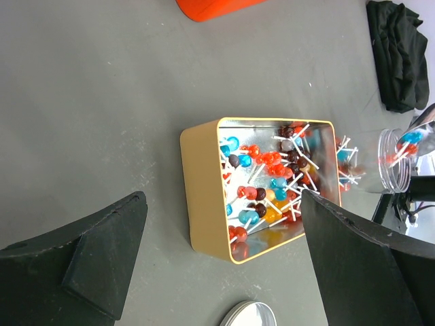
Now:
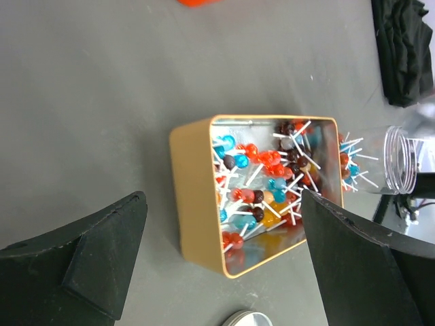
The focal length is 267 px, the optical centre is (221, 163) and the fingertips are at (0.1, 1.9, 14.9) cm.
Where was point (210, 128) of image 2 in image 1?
[217, 129]
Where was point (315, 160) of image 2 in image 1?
[314, 161]
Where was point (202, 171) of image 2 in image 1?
[210, 167]
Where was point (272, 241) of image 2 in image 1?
[274, 236]
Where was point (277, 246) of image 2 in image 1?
[279, 240]
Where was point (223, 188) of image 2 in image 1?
[228, 184]
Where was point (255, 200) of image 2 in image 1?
[258, 197]
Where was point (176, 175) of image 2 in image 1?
[186, 173]
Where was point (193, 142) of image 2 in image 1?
[202, 142]
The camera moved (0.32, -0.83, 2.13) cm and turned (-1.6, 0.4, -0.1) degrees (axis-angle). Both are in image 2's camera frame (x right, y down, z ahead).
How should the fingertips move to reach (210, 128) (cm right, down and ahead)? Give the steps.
In image 1: (217, 129)
Lens distortion: small
Without the rotation = (217, 129) rotated by (1.6, -0.4, 0.1) degrees = (215, 121)
Disparity in y = 121 - 128 = -7 px, too small to triangulate
Depth ≈ 17.5 cm
Right of the camera = (x - centre x) · depth / focal length = (210 - 221) · 17.5 / 267 = -0.7 cm
Down from the camera = (y - centre y) · depth / focal length = (128 - 163) · 17.5 / 267 = -2.3 cm
Offset = (right, down, depth) - fingertips = (-0.7, -2.3, 17.5) - (0.1, 1.9, 14.9) = (-0.8, -4.2, 2.6) cm
Would the fingertips close on that exact spot? no
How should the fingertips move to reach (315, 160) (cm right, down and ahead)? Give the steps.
In image 1: (314, 161)
Lens distortion: small
Without the rotation = (314, 161) rotated by (1.6, -0.4, 0.1) degrees = (312, 154)
Disparity in y = 154 - 160 = -6 px, too small to triangulate
Depth ≈ 31.7 cm
Right of the camera ≈ 11.3 cm
Down from the camera ≈ -0.3 cm
Offset = (right, down, depth) - fingertips = (11.3, -0.3, 31.7) - (0.1, 1.9, 14.9) = (11.2, -2.2, 16.8) cm
Would the fingertips close on that exact spot? no
